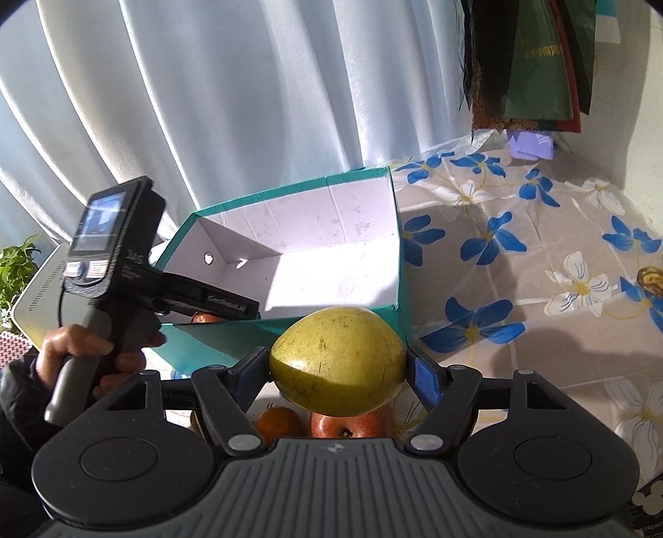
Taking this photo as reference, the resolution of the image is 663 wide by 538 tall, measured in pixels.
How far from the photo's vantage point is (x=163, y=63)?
35.6cm

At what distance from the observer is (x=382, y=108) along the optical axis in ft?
1.627

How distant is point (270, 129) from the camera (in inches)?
20.14

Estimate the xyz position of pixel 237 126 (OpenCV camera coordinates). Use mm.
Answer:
(-176, -274, 488)

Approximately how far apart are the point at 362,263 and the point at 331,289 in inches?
2.15

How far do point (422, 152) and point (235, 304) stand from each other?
0.498 metres

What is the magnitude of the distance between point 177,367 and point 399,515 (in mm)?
366

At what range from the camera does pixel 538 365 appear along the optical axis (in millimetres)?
237

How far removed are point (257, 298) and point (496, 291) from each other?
0.982ft

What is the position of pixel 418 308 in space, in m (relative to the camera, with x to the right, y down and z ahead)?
(0.090, 0.033, 0.326)

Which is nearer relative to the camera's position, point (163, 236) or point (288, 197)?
point (288, 197)

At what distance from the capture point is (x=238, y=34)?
14.60 inches

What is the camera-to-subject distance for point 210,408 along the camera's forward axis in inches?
2.70

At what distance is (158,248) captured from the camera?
612mm

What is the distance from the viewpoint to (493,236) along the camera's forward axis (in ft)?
1.185

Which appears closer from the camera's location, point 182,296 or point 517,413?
point 517,413

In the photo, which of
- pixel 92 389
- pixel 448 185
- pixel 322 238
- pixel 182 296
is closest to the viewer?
pixel 92 389

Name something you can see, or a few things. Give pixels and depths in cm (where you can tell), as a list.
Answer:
- yellow-green pear (338,366): 11.3 cm
- box (269,333)
- orange fruit (278,422): 23.9 cm
- flowered tablecloth (518,257): 32.9 cm
